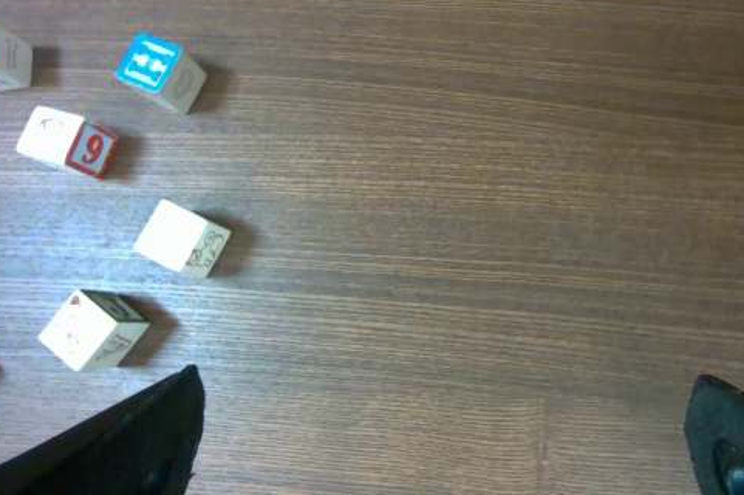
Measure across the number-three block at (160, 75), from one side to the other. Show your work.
True size ≈ 3.3 cm
Opposite edges: (149, 96), (177, 46)
Apparent size = sqrt((177 - 149)^2 + (96 - 46)^2) = 57 px
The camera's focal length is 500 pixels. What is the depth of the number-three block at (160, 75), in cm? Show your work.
Depth = focal length * true size / apparent size = 500 * 3.3 / 57 = 28.9 cm
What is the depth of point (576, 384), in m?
0.265
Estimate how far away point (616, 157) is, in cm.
29.5
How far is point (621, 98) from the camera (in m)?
0.304
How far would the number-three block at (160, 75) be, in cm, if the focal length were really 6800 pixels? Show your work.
Depth = focal length * true size / apparent size = 6800 * 3.3 / 57 = 393.7 cm
